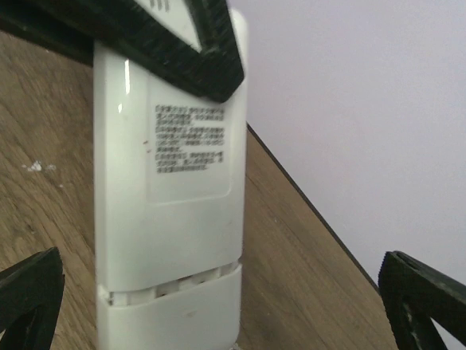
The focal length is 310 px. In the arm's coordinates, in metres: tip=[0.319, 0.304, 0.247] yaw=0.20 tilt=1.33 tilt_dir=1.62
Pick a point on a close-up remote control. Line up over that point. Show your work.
Close-up remote control: pixel (169, 230)
Where the gripper would land: (200, 296)
Gap right in the picture ~ -0.020 m
Gap up in the picture ~ 0.010 m
Picture right, in the arm's axes = (cos(yaw), sin(yaw)) = (cos(0.20), sin(0.20)) = (0.980, 0.199)
Picture up, in the arm's axes = (-sin(yaw), cos(yaw)) = (-0.199, 0.980)
Move = gap right * picture right + gap up * picture up = -0.020 * (0.980, 0.199) + 0.010 * (-0.199, 0.980) = (-0.022, 0.006) m
Target = tip + move = (0.319, 0.304) + (-0.022, 0.006) = (0.297, 0.310) m
Length of the move = sqrt((-0.022)**2 + 0.006**2) = 0.023 m
Already lined up (within 0.02 m)? 0.023 >= 0.02, so no
